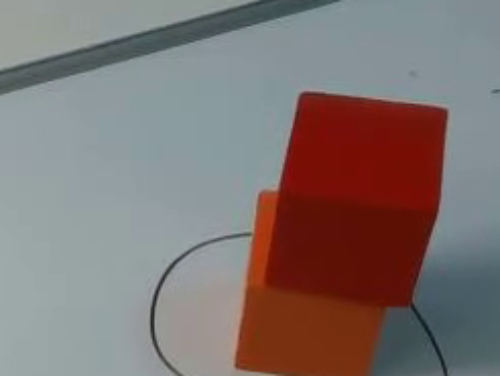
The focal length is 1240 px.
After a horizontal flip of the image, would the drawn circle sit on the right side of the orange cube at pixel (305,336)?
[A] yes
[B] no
A
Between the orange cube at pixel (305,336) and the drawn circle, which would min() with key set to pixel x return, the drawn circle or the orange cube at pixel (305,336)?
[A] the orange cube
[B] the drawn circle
B
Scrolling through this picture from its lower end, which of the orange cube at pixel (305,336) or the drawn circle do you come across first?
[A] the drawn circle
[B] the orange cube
B
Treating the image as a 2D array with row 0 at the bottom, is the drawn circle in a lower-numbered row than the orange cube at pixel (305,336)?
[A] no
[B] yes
A
